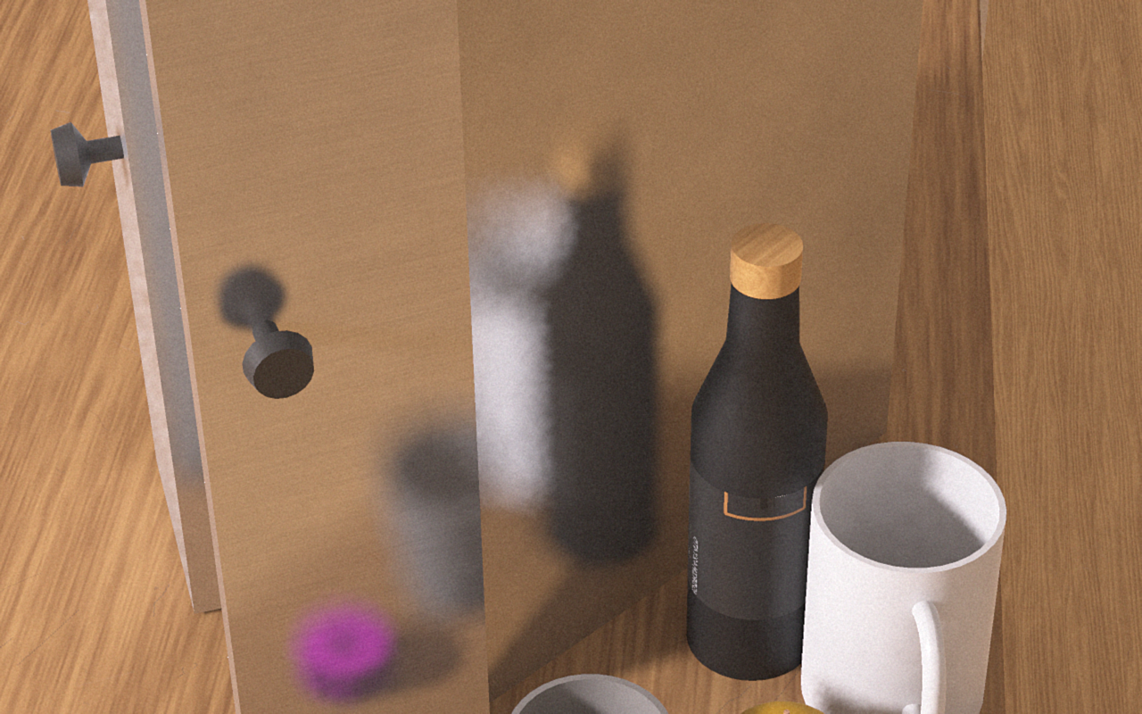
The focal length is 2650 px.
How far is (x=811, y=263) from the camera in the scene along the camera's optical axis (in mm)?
1235

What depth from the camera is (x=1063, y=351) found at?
2378 mm

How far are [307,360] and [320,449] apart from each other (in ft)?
0.252

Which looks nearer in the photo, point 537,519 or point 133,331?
point 537,519

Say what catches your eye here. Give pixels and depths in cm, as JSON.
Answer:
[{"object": "bottle", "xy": [755, 470], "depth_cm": 114.5}]

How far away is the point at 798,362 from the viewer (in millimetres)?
1134

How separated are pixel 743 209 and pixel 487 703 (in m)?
0.252

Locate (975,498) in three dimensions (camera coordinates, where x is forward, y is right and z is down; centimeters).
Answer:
(117.9, 18.0, 6.3)

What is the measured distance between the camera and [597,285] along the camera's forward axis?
112.5 cm

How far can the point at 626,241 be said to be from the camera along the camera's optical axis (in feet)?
3.689

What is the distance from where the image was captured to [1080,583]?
2.151 meters

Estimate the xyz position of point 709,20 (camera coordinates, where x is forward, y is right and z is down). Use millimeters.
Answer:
(1092, 57, -138)

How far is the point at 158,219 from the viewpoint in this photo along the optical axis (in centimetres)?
111.6

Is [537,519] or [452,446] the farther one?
[537,519]

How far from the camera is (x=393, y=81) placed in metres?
0.977

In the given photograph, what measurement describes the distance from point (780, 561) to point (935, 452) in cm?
8.4

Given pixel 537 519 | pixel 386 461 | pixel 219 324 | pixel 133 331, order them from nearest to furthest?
pixel 219 324 < pixel 386 461 < pixel 537 519 < pixel 133 331

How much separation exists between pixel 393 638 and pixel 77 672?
0.577 ft
